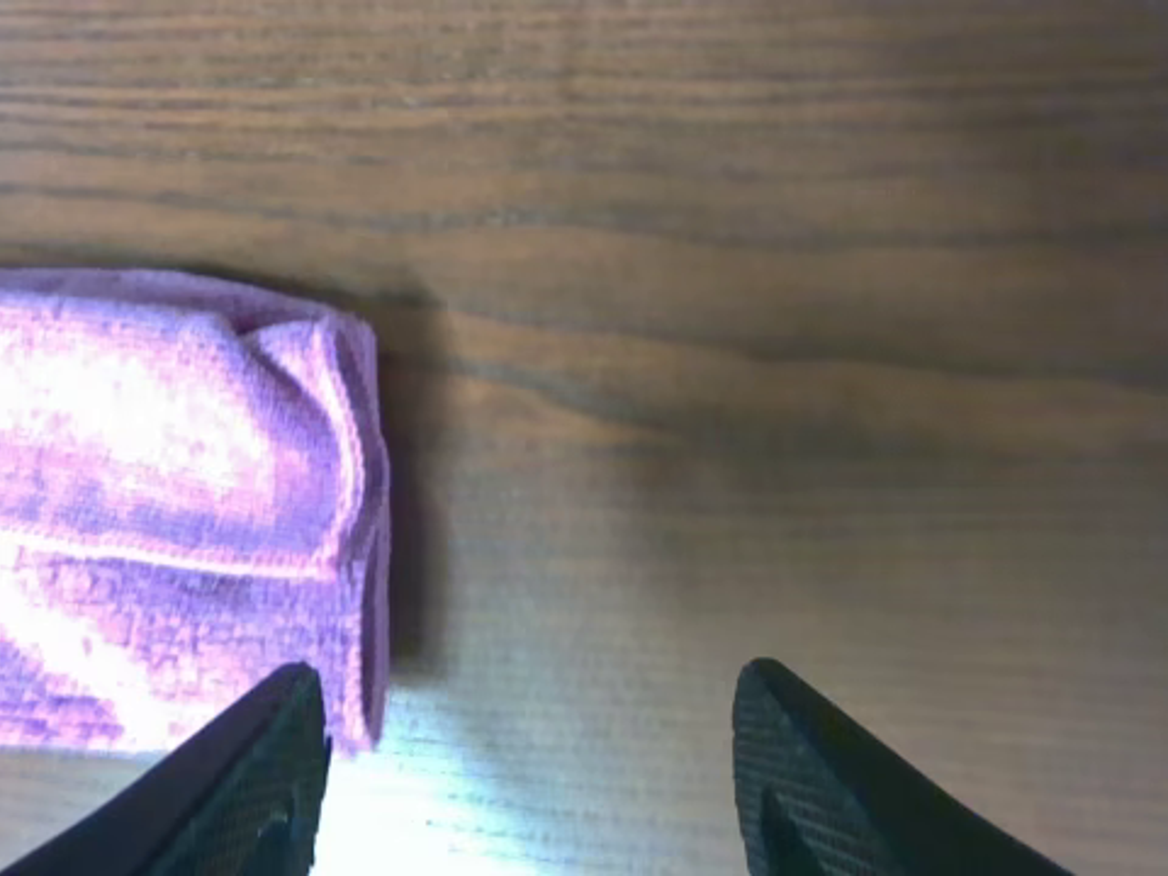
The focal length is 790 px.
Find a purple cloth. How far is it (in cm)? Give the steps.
Pixel: (69, 512)
Endpoints: (68, 271), (68, 745)
Size in pixels = 745 - 271 = 474 px
Physical size: about 11.2 cm
Depth = focal length * physical size / size in pixels = 790 * 11.2 / 474 = 18.7 cm
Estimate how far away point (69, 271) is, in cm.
20.1
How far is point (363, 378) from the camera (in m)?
0.169
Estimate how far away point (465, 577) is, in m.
0.180
